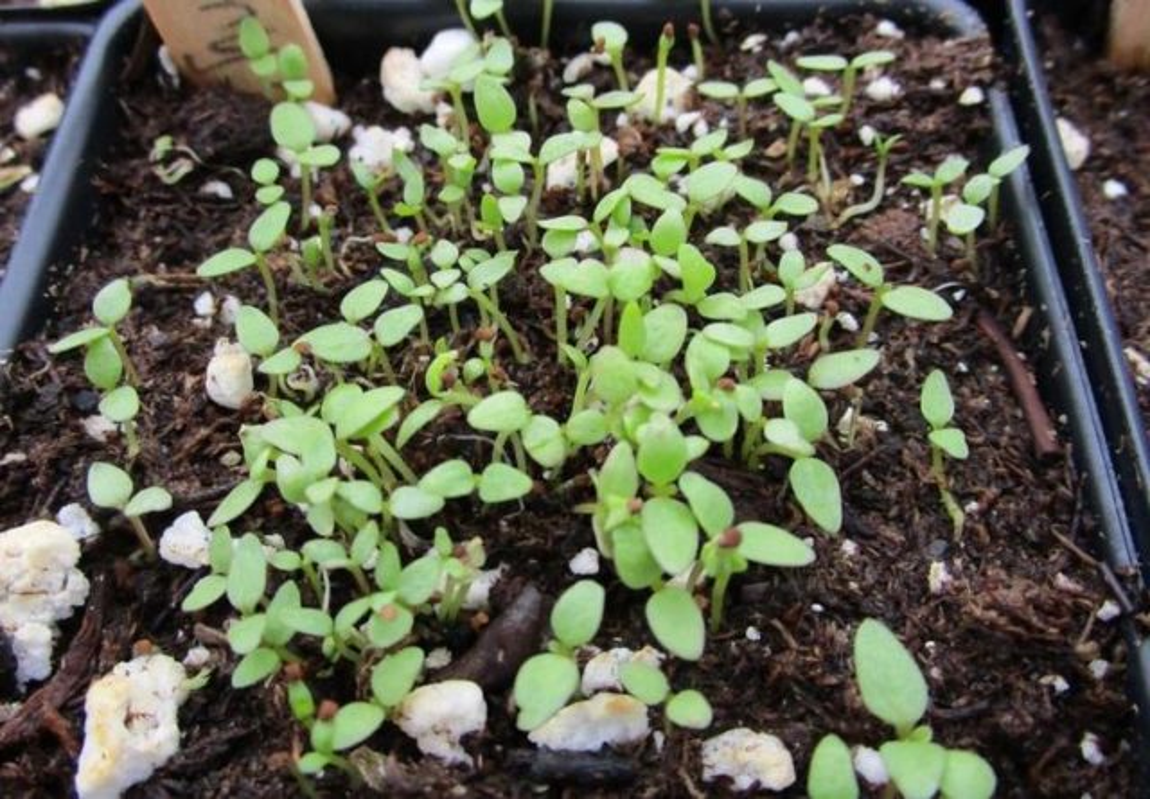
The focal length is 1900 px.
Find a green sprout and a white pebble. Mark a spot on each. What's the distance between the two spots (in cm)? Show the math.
Green sprout: pixel (942, 439), depth ≈ 15.1 cm
White pebble: pixel (593, 724), depth ≈ 14.2 cm
Offset in the image plane ≈ 3.5 cm
Depth offset = 15.1 - 14.2 = 0.9 cm
Total distance = sqrt(offset in the image plane^2 + depth offset^2) = sqrt(3.5^2 + 0.9^2) = 3.6 cm
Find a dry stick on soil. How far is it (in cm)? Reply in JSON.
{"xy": [1021, 386], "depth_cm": 16.4}
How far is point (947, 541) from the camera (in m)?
0.154
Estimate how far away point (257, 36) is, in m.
0.181
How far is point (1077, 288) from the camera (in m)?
0.166
